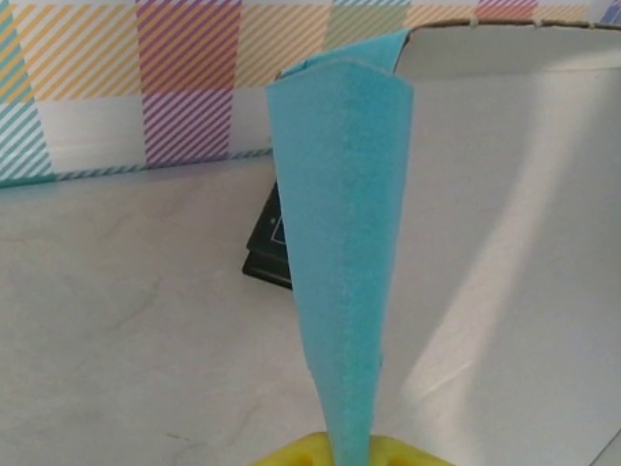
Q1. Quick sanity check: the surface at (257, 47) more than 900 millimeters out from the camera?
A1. no

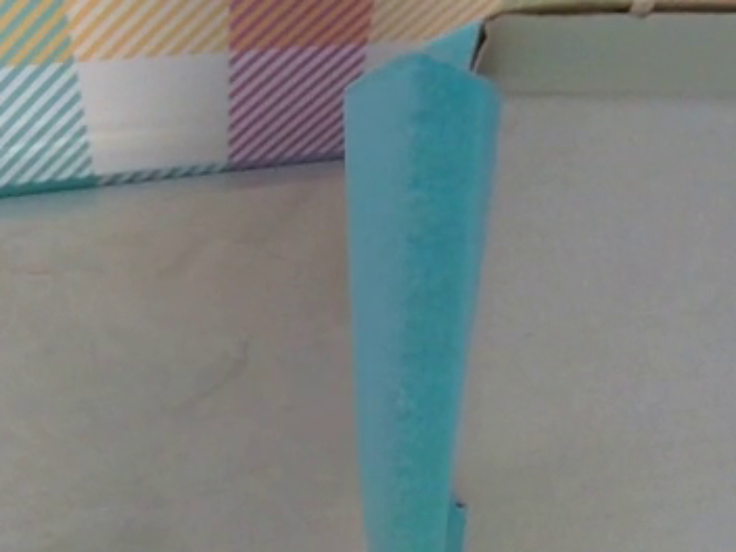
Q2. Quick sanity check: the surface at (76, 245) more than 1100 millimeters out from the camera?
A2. no

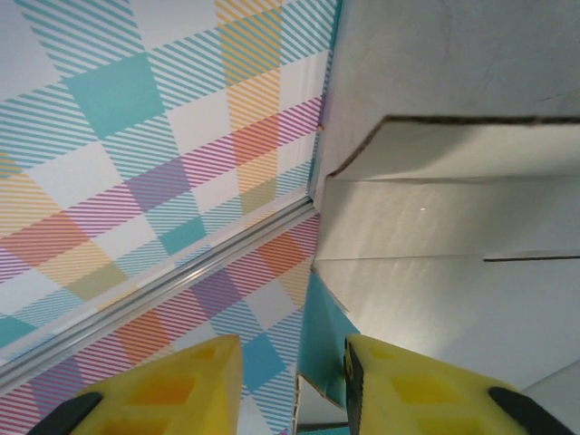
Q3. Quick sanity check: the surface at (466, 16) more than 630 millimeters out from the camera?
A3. no

